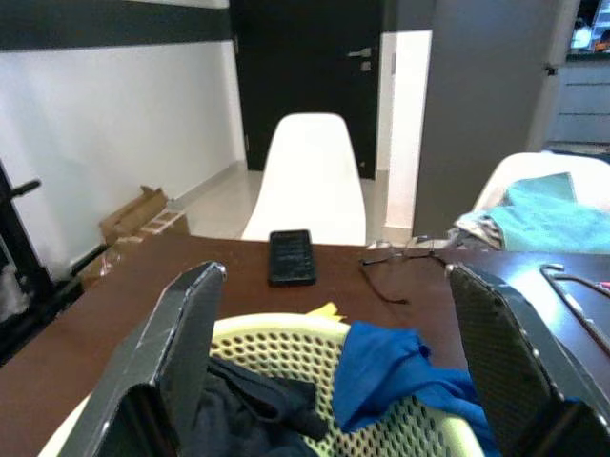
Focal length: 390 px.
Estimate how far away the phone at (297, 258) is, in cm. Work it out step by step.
Real span ~ 7.4 cm
Edges: (269, 258), (314, 258)
Span in pixels = 314 - 269 = 45 px
Depth = focal length * real span / span in pixels = 390 * 7.4 / 45 = 64.1 cm
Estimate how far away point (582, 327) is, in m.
0.481
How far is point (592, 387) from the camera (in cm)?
6.6
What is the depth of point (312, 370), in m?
0.358
